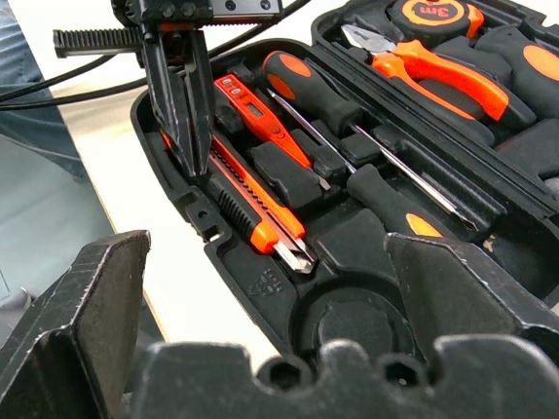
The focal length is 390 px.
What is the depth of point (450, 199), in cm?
20.2
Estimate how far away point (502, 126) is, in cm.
23.3
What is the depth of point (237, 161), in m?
0.23
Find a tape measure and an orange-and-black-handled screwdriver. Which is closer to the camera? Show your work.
Tape measure: pixel (432, 21), depth ≈ 27.6 cm
Orange-and-black-handled screwdriver: pixel (261, 121), depth ≈ 24.2 cm
Depths: 24.2 < 27.6
Closer: orange-and-black-handled screwdriver
